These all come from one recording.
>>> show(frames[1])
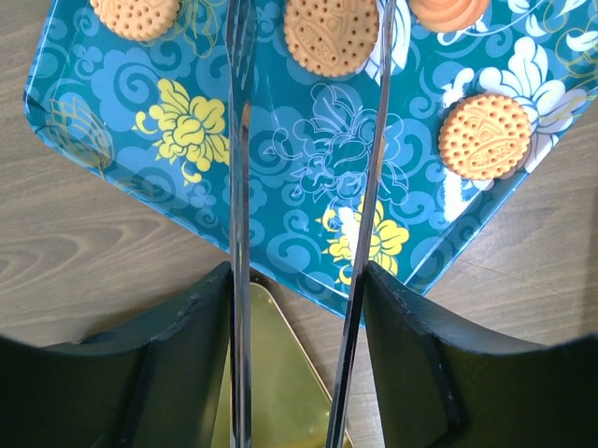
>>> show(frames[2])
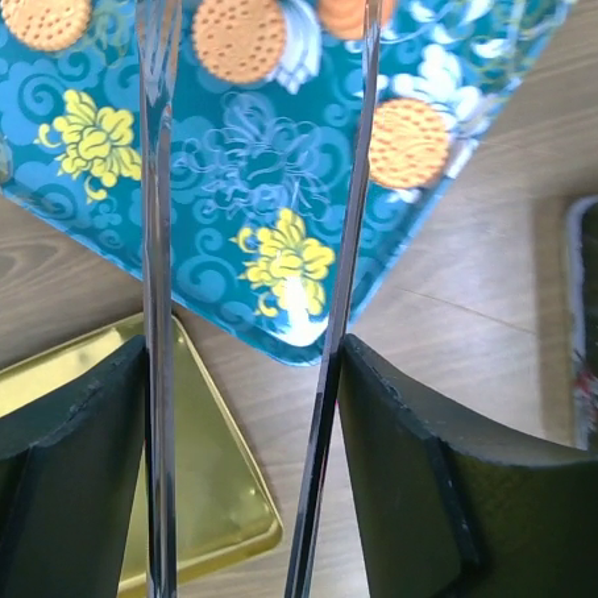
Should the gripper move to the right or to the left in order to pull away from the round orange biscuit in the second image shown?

left

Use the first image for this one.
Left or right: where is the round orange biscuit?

left

